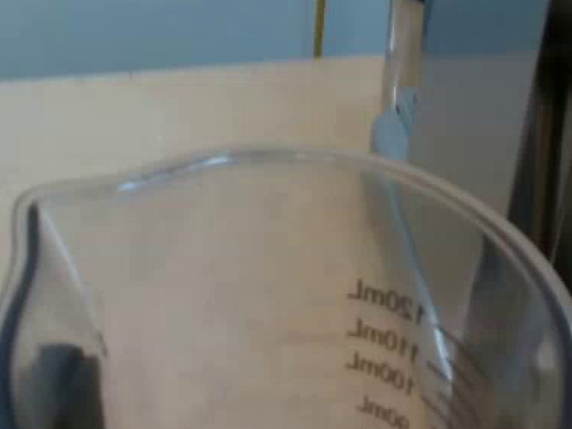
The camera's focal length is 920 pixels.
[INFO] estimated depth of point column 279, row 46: 103.1 centimetres
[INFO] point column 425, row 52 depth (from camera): 37.4 centimetres
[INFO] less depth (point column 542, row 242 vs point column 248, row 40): Point column 542, row 242
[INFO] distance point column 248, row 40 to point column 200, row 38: 5.4 centimetres
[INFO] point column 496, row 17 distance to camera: 29.6 centimetres
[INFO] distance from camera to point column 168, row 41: 100.4 centimetres
